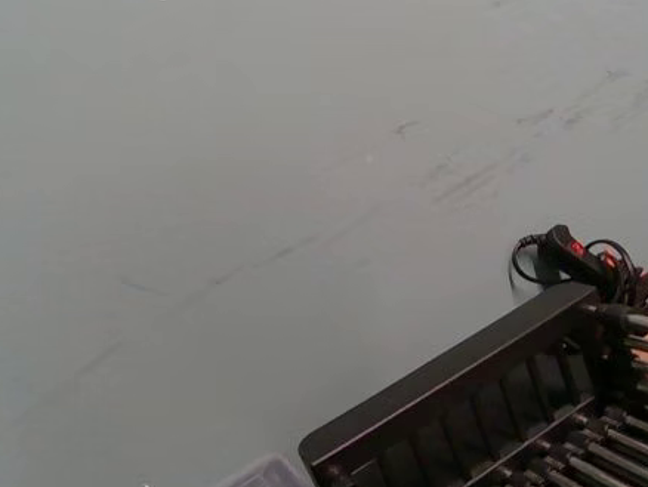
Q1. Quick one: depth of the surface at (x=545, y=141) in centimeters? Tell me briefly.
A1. 48.8 cm, roughly.

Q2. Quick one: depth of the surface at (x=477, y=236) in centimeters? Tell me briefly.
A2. 47.8 cm, roughly.

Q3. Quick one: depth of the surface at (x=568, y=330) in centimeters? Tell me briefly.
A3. 39.8 cm, roughly.

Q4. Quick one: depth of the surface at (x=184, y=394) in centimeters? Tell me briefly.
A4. 40.8 cm, roughly.

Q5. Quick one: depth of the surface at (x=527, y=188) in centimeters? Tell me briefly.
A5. 48.9 cm, roughly.

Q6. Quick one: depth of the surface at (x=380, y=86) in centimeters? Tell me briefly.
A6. 42.4 cm, roughly.

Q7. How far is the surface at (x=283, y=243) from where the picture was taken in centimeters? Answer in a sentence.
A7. The depth is 41.5 cm.

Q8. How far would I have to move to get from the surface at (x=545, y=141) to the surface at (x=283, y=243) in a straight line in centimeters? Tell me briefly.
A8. Somewhere around 23.9 cm.

